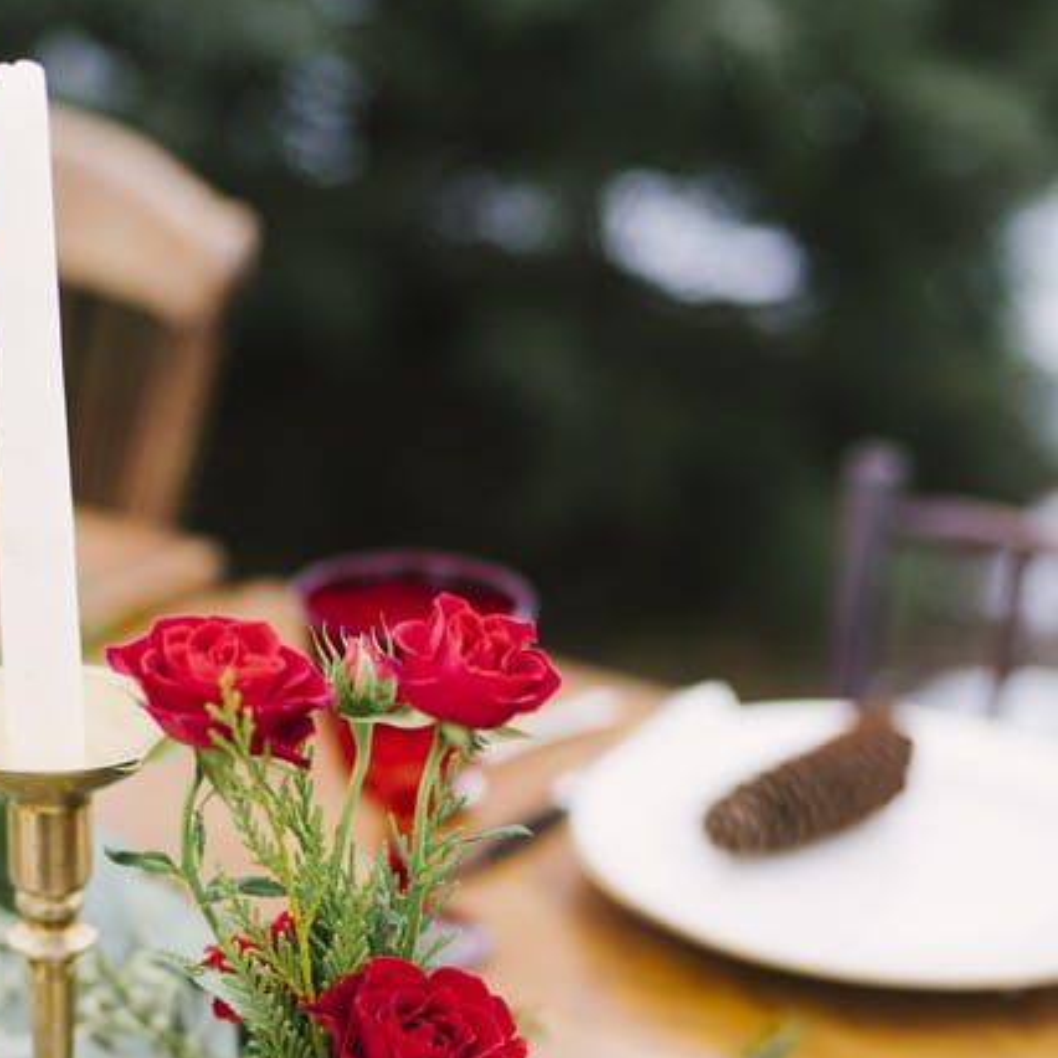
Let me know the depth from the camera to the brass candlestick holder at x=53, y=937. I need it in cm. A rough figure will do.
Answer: Roughly 87 cm
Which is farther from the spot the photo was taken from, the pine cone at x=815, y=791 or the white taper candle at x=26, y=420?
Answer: The pine cone
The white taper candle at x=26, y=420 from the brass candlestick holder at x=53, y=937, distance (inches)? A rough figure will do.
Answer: Roughly 5 in
